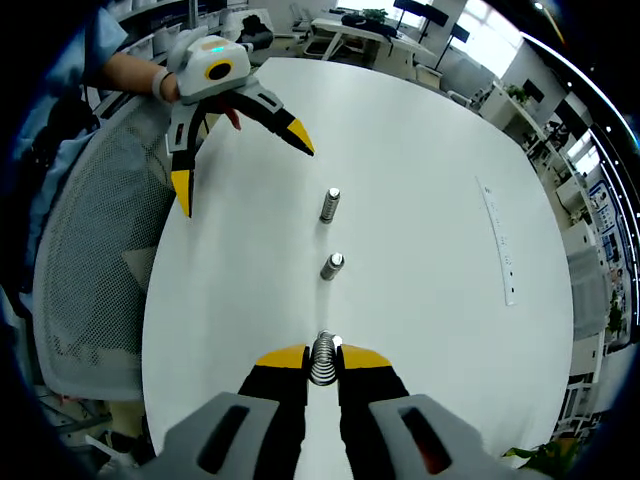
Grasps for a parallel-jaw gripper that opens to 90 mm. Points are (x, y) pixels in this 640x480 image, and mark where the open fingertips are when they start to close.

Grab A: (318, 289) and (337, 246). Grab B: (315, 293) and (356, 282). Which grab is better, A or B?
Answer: A

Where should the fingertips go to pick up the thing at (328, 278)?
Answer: [[316, 259], [344, 279]]

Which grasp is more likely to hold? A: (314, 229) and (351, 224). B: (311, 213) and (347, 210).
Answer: B

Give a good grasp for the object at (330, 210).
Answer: [[314, 203], [343, 213]]

